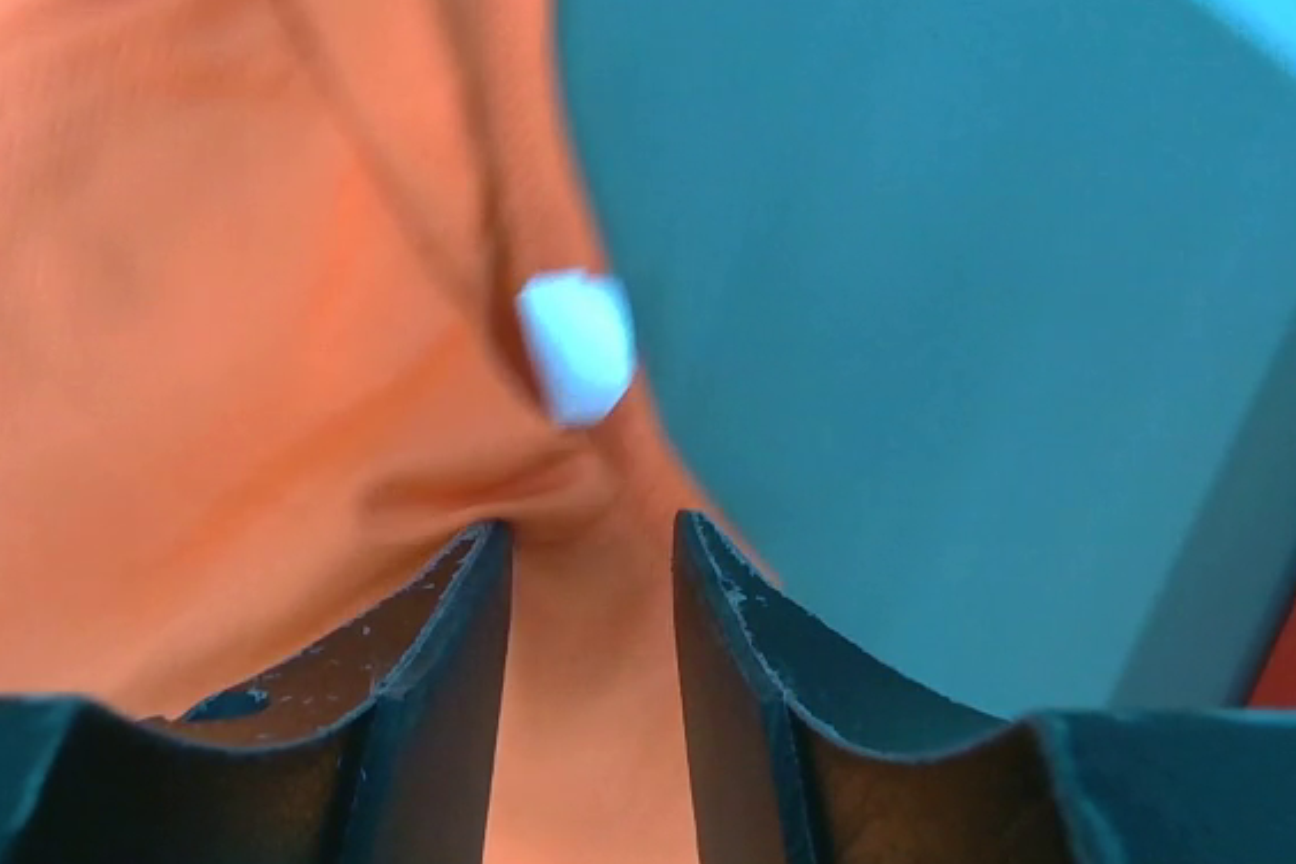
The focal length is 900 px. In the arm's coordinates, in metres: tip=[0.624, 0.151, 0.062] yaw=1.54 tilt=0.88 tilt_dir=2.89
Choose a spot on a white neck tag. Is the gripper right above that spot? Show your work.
White neck tag: at (575, 341)
Spot straight below the gripper: (575, 517)
Error right in the image: about 0.000 m
Error up in the image: about 0.032 m
Image right, in the arm's axes = (cos(yaw), sin(yaw)) = (cos(1.54), sin(1.54)) = (0.031, 1.000)
Image up, in the arm's axes = (-sin(yaw), cos(yaw)) = (-1.000, 0.031)
Move = error right * image right + error up * image up = 0.000 * (0.031, 1.000) + 0.032 * (-1.000, 0.031) = (-0.032, 0.001) m
New position = tip + move = (0.624, 0.151) + (-0.032, 0.001) = (0.592, 0.152) m
Distance to move = sqrt((-0.032)^2 + 0.001^2) = 0.032 m
Lined up (within 0.02 m)? 0.032 >= 0.02, so no
